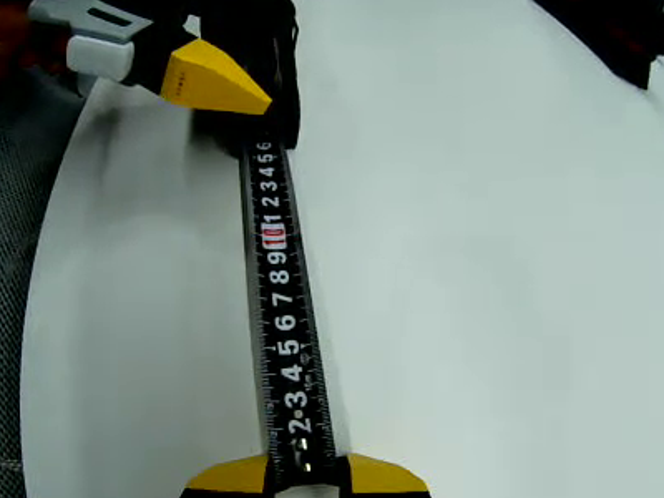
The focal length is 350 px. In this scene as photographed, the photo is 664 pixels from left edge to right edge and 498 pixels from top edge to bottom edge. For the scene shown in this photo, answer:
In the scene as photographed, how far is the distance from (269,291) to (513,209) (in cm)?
13.1

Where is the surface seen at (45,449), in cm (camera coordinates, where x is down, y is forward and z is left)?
(9.5, 10.8, 14.0)

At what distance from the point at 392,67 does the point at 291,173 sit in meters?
0.12

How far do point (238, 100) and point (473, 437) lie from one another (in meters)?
0.18

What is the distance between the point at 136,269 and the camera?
15.2cm

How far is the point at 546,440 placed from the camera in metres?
0.12

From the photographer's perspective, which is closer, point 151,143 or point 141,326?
point 141,326

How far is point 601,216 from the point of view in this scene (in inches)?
6.64

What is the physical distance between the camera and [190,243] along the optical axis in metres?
0.16

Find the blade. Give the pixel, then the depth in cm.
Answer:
(283, 309), 12.5 cm

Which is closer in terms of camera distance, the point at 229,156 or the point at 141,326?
the point at 141,326

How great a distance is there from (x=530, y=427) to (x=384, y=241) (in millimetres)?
107

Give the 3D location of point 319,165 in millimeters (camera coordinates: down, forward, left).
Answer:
(-44, 179, 6)

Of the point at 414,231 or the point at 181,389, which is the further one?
the point at 414,231

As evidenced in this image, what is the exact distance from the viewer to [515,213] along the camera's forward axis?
167 millimetres

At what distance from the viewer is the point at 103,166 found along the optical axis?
185 mm

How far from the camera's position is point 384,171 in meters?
0.18

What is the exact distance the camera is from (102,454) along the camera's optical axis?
0.365 feet
